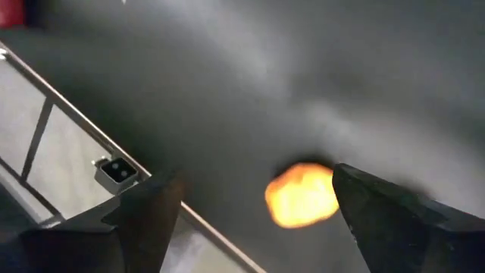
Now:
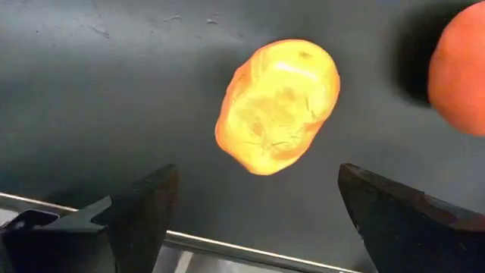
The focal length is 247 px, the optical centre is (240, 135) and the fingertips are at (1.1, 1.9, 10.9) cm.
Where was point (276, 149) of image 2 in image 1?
[295, 217]
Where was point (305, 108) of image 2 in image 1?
[318, 207]
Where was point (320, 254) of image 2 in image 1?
out of view
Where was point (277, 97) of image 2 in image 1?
[308, 197]
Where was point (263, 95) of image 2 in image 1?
[302, 192]
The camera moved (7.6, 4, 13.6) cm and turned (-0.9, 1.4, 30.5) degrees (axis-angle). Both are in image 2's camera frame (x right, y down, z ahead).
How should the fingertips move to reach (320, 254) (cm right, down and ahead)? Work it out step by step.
In image 1: out of view, so can't triangulate
Estimated depth: about 24.4 cm
Right of the camera = (x - centre x) * depth / focal length = (320 - 240) * 24.4 / 247 = 7.9 cm
Down from the camera = (y - centre y) * depth / focal length = (254 - 135) * 24.4 / 247 = 11.8 cm
Offset = (right, down, depth) - fingertips = (7.9, 11.8, 24.4) - (1.1, 1.9, 10.9) = (6.8, 9.9, 13.5) cm
If I closed now, would that point be between the fingertips? no
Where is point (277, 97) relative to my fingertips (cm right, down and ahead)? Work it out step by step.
In image 1: (308, 197)
Lens distortion: small
With the camera's turn undone = (308, 197) rotated by (0.9, -1.4, -30.5) degrees = (322, 152)
Disparity in y = 152 - 97 = 55 px
Pixels from centre = 152 - 135 = 17 px
Depth = (focal length * move down - pixels from centre * move ahead) / disparity = (247 * 4 - 17 * 13.6) / 55 = (988 - 231.2) / 55 = 756.8 / 55 = 13.8 cm
Right of the camera = (x - centre x) * depth / focal length = (277 - 240) * 13.8 / 247 = 2.1 cm
Down from the camera = (y - centre y) * depth / focal length = (97 - 135) * 13.8 / 247 = -2.1 cm
Offset = (right, down, depth) - fingertips = (2.1, -2.1, 13.8) - (1.1, 1.9, 10.9) = (1.0, -4.0, 2.9) cm
If I closed now, would that point be between the fingertips? no
